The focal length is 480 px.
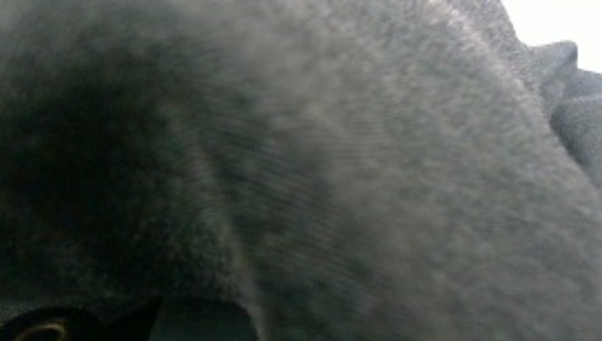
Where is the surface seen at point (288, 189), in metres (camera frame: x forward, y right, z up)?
(0.068, -0.002, -0.003)

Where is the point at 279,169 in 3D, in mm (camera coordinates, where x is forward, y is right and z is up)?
(68, -3, 0)

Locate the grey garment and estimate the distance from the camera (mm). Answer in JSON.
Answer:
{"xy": [310, 202], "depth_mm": 67}

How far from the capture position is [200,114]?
7.1cm

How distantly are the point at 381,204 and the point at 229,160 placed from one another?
0.023 m

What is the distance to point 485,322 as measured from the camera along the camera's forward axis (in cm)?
6.3

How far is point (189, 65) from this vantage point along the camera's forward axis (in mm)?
72

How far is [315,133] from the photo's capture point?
6.9 centimetres

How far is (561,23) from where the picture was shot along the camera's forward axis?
32.7 cm

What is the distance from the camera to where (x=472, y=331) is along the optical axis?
0.063 meters

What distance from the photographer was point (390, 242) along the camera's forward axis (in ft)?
0.215

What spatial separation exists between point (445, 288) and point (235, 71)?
42mm

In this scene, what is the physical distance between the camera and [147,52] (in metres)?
0.073
